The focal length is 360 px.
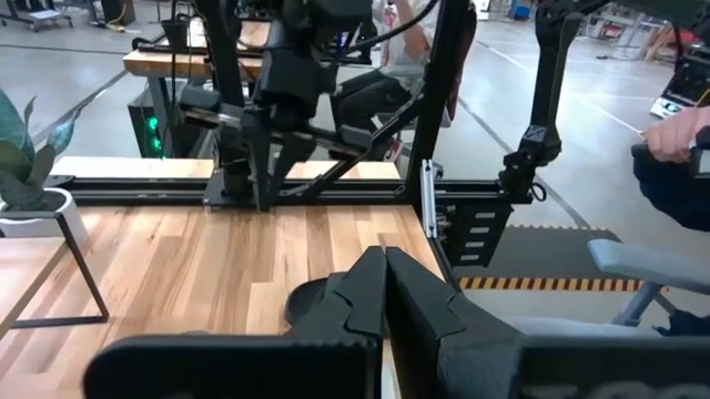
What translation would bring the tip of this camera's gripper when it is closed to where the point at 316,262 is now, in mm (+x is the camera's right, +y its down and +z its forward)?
(-80, 83, 511)

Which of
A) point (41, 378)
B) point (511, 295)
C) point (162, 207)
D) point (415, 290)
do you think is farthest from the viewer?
point (511, 295)

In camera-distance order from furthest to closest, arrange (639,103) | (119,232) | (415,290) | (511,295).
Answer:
(639,103), (511,295), (119,232), (415,290)

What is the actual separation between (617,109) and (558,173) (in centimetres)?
248.5

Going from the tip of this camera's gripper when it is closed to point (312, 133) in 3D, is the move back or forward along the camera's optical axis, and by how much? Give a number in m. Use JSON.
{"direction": "forward", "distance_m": 0.234}

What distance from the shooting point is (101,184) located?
2.362 ft

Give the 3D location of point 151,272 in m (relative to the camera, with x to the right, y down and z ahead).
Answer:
(-0.327, 0.110, 0.567)

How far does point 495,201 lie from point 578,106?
4618 mm

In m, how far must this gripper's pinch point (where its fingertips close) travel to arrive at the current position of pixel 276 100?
0.263

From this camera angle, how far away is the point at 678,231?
2444 millimetres

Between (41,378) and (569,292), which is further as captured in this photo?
(569,292)

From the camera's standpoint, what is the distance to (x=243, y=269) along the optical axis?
58.9 centimetres

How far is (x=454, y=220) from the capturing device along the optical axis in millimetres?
812

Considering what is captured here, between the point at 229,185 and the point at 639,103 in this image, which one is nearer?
the point at 229,185

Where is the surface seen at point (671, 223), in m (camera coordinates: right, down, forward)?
(2.224, 0.146, 2.514)

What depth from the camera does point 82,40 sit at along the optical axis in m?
4.458

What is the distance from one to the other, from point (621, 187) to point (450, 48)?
118.72 inches

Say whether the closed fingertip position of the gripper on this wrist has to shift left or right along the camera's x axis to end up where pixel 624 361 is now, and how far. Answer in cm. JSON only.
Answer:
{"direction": "right", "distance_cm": 1.6}

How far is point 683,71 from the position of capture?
424.7 cm

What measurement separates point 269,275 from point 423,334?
54.9 centimetres

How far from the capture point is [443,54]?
0.609 m

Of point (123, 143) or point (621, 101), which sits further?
point (621, 101)

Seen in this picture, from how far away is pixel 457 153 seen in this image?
298.5 centimetres

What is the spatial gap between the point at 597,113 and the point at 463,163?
8.747 feet

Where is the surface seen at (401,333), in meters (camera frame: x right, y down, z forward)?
(0.010, 0.030, 0.083)

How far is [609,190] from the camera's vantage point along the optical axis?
9.258 feet

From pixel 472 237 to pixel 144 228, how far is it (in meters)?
0.685
